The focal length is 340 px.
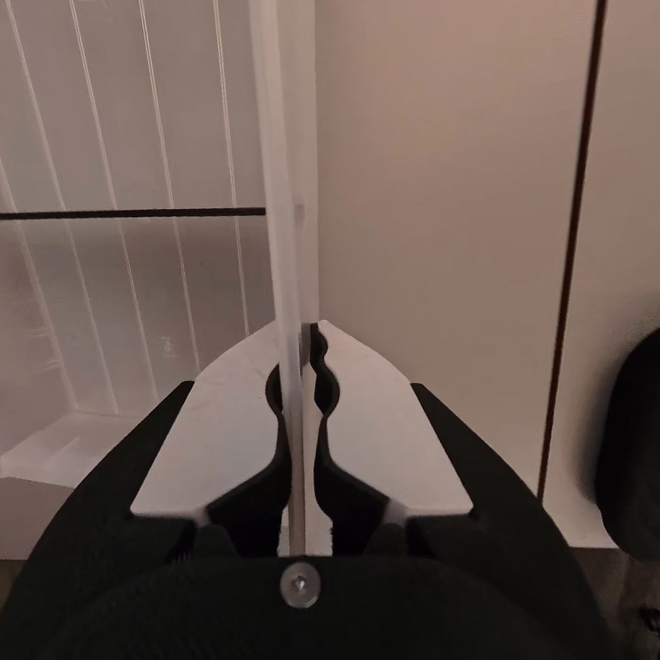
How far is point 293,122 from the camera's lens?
0.427 ft

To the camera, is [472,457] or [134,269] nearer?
[472,457]

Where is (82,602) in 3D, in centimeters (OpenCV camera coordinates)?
(-3.7, 4.1, 4.7)

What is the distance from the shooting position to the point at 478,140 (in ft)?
0.599

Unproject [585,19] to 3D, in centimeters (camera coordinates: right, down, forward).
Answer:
(11.0, -13.5, 16.7)

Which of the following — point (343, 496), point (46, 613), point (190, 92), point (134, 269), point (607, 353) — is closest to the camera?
point (46, 613)

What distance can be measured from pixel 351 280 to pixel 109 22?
0.154 meters

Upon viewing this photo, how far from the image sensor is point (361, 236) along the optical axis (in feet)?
0.657

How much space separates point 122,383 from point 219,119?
154mm

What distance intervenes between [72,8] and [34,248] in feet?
0.341

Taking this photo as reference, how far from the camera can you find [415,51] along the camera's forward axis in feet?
0.564

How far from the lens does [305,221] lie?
15.9 cm

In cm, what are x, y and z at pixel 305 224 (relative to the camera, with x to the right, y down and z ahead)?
(-1.3, -4.8, 16.1)

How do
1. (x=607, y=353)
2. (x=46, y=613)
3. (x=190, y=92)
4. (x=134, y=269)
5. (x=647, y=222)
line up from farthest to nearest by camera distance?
(x=607, y=353)
(x=647, y=222)
(x=134, y=269)
(x=190, y=92)
(x=46, y=613)

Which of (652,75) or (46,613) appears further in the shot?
(652,75)

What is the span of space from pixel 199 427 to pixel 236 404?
0.43 inches

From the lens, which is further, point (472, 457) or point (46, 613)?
point (472, 457)

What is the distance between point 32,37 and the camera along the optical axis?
0.139 metres

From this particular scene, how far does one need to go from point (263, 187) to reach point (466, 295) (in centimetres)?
12.8

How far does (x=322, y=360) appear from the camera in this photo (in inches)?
4.09

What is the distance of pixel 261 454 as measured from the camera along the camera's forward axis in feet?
0.239

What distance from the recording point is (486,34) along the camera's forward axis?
169mm

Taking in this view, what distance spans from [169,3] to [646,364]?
1.015 feet
